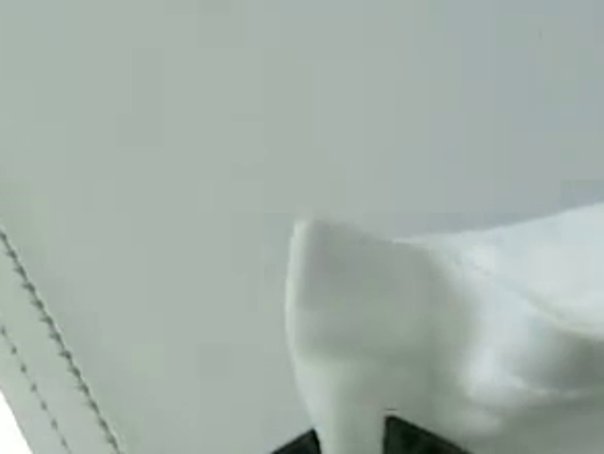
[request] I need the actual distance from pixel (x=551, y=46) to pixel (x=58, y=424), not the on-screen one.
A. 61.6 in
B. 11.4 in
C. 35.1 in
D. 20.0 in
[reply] B.
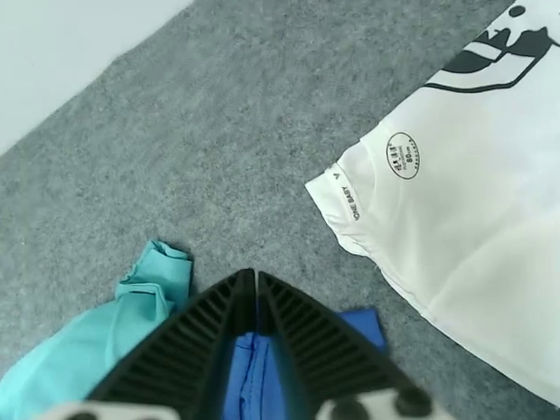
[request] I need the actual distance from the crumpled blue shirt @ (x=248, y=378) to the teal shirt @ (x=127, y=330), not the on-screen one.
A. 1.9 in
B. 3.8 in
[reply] B.
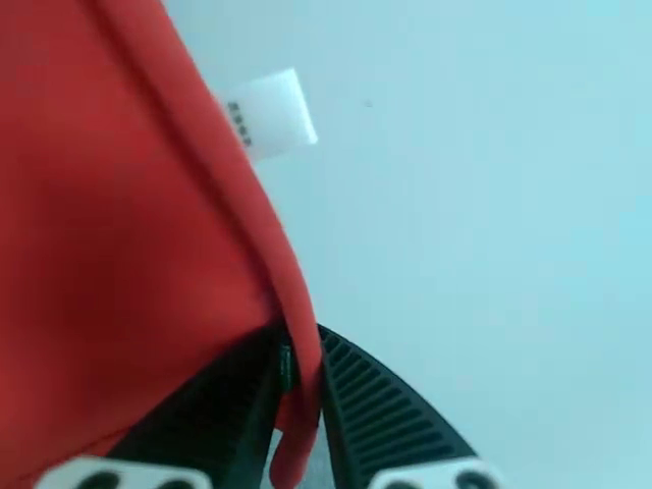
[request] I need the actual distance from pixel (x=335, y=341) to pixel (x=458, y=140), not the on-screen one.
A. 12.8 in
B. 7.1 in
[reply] B.
